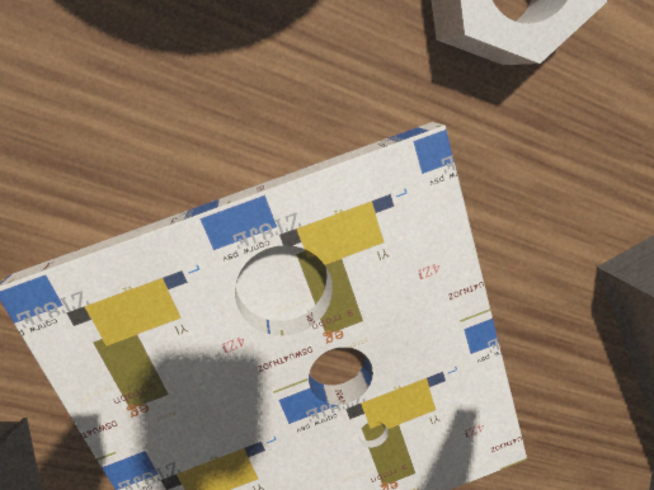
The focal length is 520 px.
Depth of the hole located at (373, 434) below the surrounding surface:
0.3 cm
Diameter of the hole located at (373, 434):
1.0 cm
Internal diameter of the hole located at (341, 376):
2.1 cm
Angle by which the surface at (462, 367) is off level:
0 deg
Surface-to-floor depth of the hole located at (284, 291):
1.0 cm
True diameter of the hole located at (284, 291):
2.9 cm
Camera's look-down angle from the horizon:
70 deg
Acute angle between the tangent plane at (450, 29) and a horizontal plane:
90 deg
